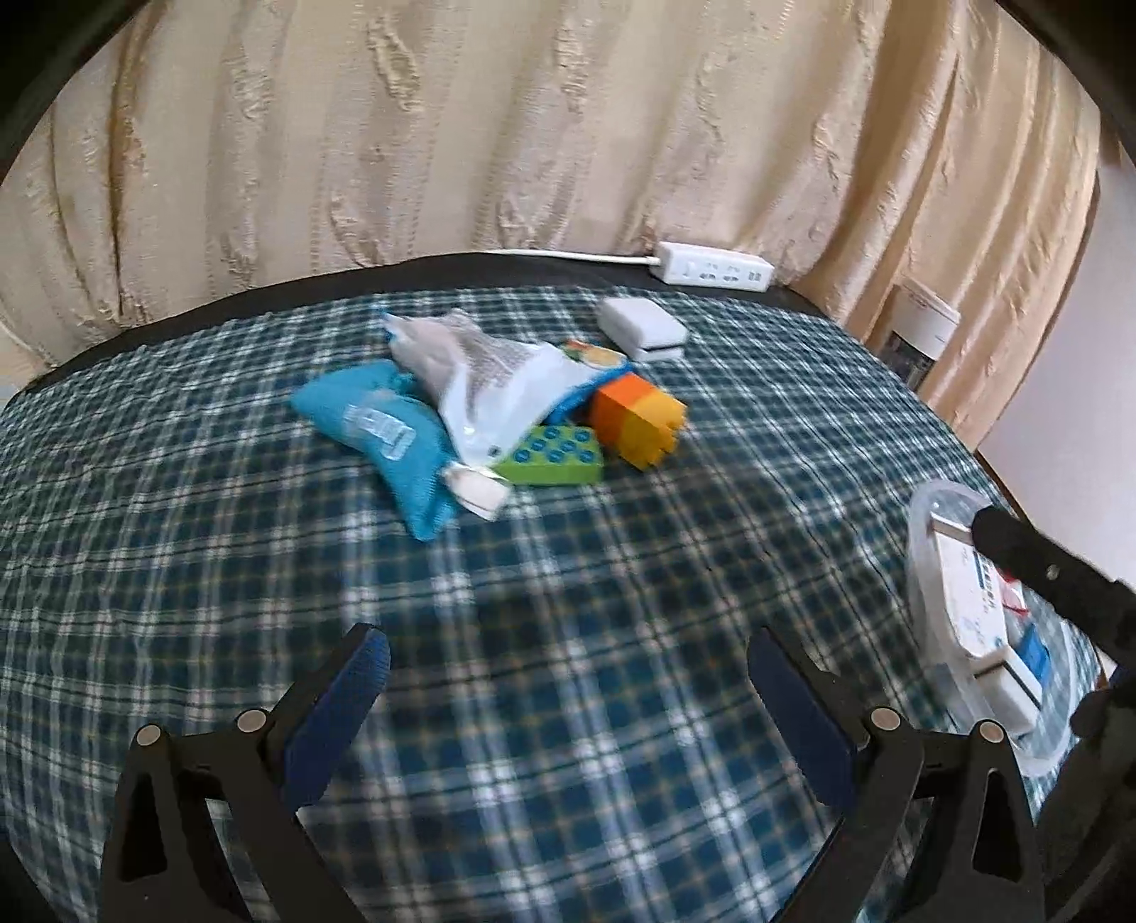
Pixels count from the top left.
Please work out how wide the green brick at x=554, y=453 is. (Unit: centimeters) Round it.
5 cm
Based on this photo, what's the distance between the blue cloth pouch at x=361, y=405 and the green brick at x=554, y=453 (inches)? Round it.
4 in
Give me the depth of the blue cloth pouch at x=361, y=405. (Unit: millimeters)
178 mm
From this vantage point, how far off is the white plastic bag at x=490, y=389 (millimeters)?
198 mm
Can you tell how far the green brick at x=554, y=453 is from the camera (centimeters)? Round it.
21 cm
